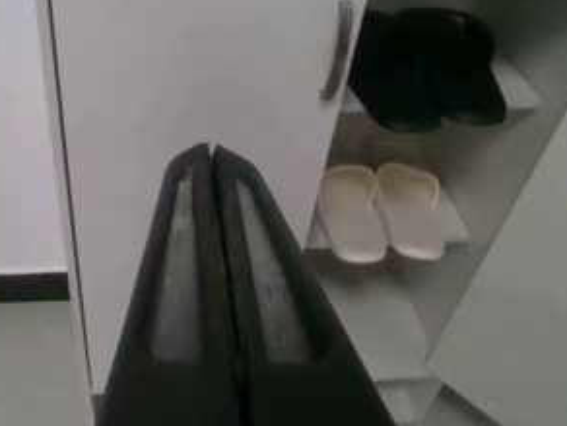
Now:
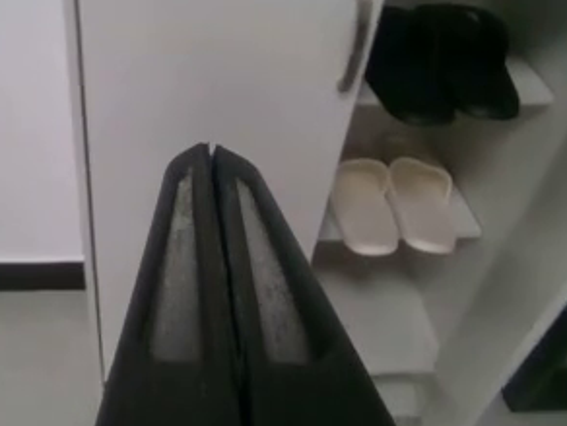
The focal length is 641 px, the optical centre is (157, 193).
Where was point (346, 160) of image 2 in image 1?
[332, 167]
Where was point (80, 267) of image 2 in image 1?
[64, 278]
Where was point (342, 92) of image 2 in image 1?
[326, 100]
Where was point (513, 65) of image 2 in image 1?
[499, 69]
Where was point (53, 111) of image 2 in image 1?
[36, 121]
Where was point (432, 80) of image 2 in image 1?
[416, 86]
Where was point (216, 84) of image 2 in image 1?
[197, 94]
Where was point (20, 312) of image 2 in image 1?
[7, 324]
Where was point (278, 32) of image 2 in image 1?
[259, 40]
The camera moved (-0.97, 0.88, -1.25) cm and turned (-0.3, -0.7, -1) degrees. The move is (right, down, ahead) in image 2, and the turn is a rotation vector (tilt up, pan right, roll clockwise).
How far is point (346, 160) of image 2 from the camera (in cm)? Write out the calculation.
Same point in image 1: (332, 167)
Lens distortion: small
Corrected for the turn = (332, 167) rotated by (0.3, 0.7, 1) degrees = (341, 167)
Disparity in y = 167 - 160 = 7 px, too small to triangulate
Depth: about 93.2 cm
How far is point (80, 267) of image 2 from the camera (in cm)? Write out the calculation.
Same point in image 1: (64, 278)
Lens distortion: small
Corrected for the turn = (64, 278) rotated by (0.3, 0.7, 1) degrees = (71, 273)
Disparity in x = 71 - 80 = -9 px, too small to triangulate
Depth: about 119.5 cm
